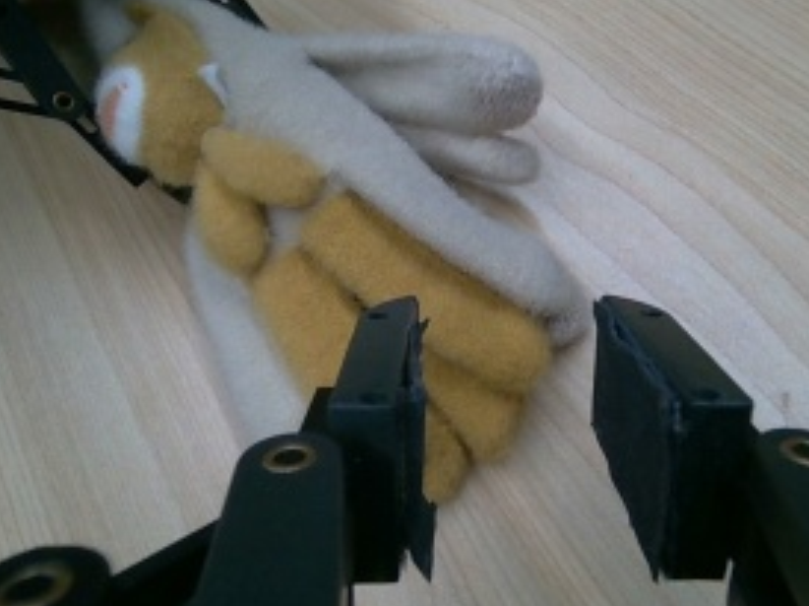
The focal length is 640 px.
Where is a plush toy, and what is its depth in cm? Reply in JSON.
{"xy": [308, 125], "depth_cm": 15.6}
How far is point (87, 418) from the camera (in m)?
0.182
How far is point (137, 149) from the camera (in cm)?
16.1
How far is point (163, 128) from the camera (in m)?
0.158
